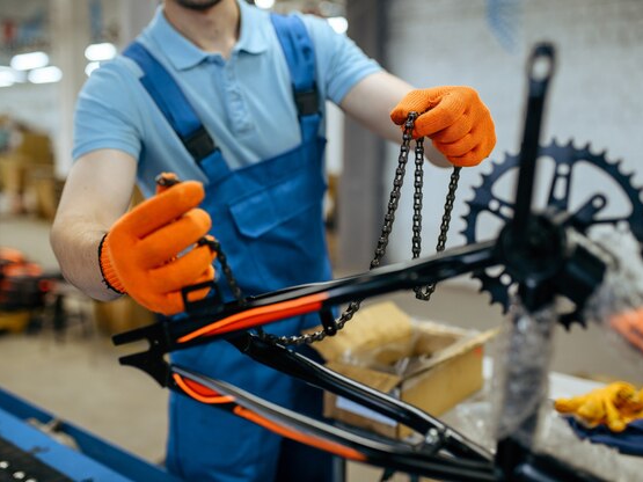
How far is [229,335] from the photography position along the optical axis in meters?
0.70

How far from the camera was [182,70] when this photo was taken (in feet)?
3.80

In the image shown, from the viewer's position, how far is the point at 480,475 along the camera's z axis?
0.59 metres

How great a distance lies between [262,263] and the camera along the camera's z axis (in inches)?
47.4

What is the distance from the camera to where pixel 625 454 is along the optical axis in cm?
103

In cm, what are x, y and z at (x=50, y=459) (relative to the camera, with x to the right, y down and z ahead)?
(-49, 39, 101)

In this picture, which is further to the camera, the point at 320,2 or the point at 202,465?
the point at 320,2

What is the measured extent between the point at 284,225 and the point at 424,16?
11.1 feet

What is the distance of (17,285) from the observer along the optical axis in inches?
133

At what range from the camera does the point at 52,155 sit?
8701mm

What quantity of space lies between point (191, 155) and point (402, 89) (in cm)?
46

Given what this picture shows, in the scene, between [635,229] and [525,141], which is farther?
[635,229]

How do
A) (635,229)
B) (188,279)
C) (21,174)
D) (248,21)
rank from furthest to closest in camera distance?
(21,174)
(248,21)
(635,229)
(188,279)

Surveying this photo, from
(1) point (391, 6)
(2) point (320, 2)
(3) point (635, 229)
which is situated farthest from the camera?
(2) point (320, 2)

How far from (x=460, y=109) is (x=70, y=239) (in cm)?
63

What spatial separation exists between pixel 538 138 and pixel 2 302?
11.9ft

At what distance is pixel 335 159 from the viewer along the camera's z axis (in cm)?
644

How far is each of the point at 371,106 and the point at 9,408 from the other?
1.26 m

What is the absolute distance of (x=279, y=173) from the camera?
122cm

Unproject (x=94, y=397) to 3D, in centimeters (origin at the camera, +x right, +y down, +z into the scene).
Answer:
(-110, 76, 273)

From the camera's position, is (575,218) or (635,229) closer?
(575,218)

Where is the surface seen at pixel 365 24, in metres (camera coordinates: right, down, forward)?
(0.33, -1.62, 4.22)

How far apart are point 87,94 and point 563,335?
9.64ft
